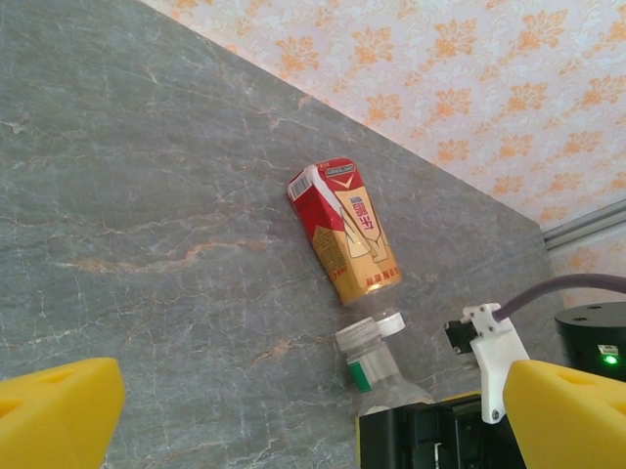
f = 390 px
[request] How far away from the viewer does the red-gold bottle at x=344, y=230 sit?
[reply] The depth is 36.4 centimetres.
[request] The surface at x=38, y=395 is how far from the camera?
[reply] Looks like 7.1 centimetres.
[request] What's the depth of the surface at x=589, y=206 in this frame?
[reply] 70.3 centimetres.
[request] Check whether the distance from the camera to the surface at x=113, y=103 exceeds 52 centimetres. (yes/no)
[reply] no
